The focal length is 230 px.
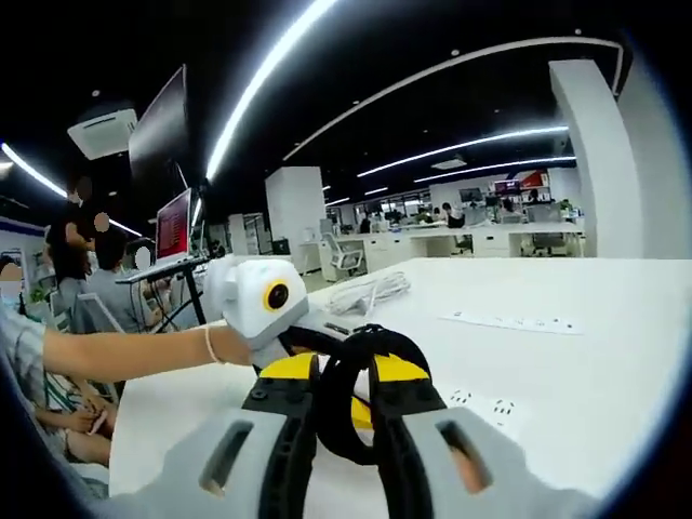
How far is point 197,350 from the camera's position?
8.74 inches

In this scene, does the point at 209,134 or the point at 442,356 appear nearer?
the point at 442,356

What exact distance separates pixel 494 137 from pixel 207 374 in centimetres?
501.6

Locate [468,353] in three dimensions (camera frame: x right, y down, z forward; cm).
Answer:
(17.3, 13.2, 26.5)

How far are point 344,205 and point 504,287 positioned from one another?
195.08 inches

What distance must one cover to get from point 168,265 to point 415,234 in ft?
8.744

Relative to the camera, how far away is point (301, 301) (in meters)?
0.218

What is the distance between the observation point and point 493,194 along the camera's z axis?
4.160 meters

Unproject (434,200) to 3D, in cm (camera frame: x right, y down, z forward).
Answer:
(209.2, -136.3, 495.5)

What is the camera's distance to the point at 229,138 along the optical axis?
117.30 inches

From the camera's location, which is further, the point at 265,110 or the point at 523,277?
the point at 265,110

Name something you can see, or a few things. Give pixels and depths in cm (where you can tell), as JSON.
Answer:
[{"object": "flat white socket strip", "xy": [508, 321], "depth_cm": 30.8}, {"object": "black cord", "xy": [337, 406]}]

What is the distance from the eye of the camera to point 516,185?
12.321 feet

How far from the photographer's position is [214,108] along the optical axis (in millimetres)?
2153

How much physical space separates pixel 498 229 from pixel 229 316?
237.3 cm

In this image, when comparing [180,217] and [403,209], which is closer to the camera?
[180,217]

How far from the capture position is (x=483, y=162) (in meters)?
4.142

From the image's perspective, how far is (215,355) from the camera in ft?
0.742
